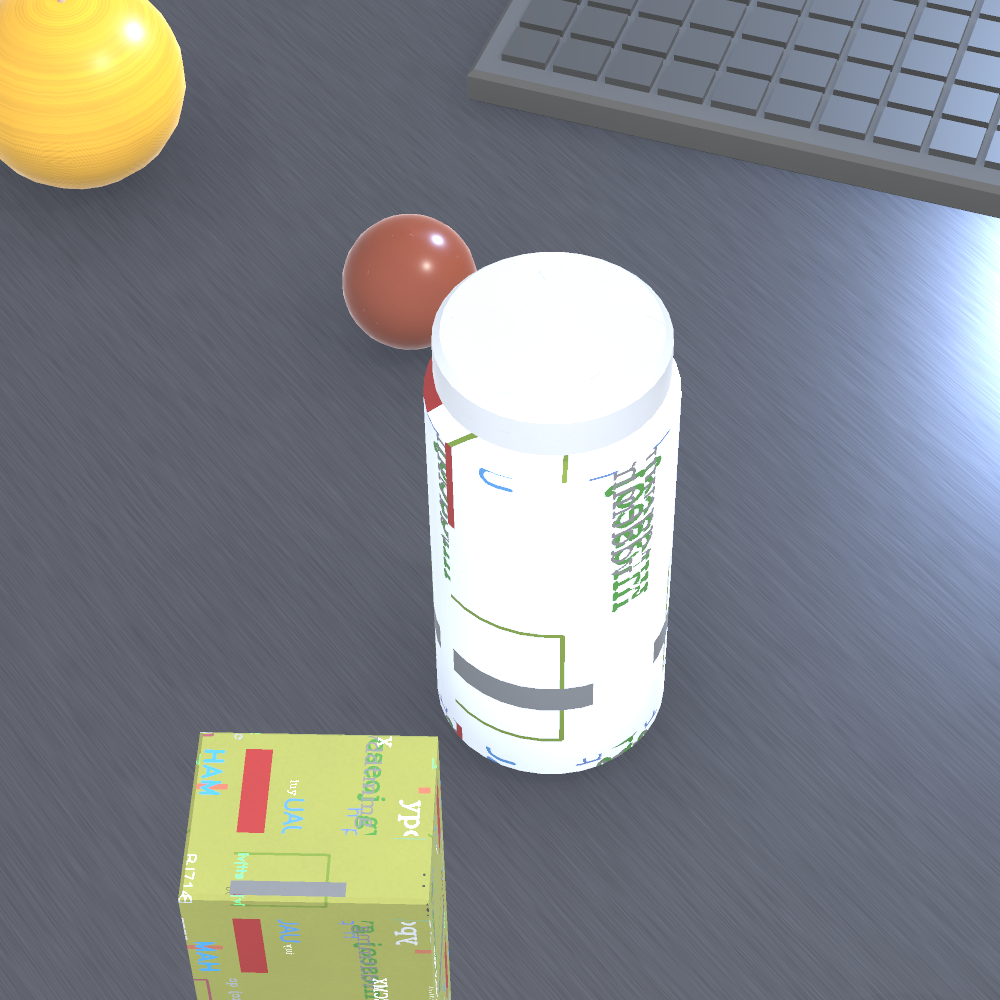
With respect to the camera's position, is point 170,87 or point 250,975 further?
point 170,87

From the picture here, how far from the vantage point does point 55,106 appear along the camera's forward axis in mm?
832

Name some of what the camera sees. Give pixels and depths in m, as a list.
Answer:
- ball [403, 278]: 0.796 m

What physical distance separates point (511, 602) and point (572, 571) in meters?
0.021

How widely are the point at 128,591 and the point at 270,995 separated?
27.6 centimetres

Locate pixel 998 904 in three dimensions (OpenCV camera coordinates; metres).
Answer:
(0.133, 0.108, 0.689)

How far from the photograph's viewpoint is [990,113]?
0.875 meters

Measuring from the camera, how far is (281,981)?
0.500 metres

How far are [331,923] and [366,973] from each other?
19 millimetres

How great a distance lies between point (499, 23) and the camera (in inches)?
36.01

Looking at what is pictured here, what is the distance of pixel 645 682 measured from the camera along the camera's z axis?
700 millimetres

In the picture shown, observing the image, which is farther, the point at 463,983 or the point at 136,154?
the point at 136,154

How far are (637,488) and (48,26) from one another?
0.308m

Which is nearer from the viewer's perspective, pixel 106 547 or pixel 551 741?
pixel 551 741

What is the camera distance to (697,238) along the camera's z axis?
0.861 meters

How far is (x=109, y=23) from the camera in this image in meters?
0.837

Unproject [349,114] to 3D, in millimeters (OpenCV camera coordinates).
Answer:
(-53, -135, 904)

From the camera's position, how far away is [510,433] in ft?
2.013
